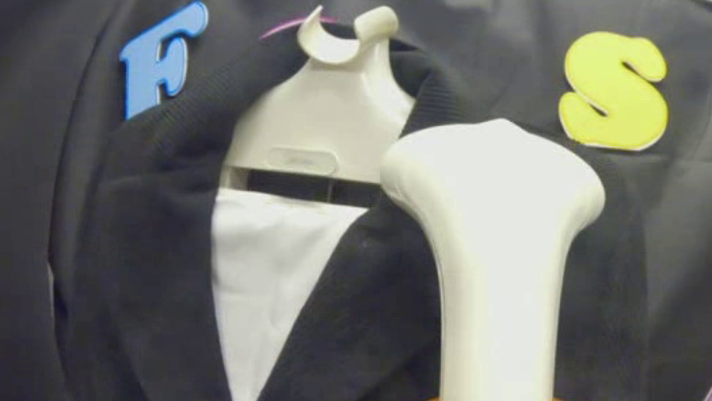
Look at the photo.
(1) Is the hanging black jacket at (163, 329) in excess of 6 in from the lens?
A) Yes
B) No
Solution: A) Yes
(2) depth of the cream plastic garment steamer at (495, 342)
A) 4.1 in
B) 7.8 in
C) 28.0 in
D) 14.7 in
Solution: A) 4.1 in
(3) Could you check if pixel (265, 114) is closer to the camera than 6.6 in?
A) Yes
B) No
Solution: B) No
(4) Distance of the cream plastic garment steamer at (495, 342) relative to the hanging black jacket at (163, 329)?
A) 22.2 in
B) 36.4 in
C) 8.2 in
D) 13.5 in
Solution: C) 8.2 in
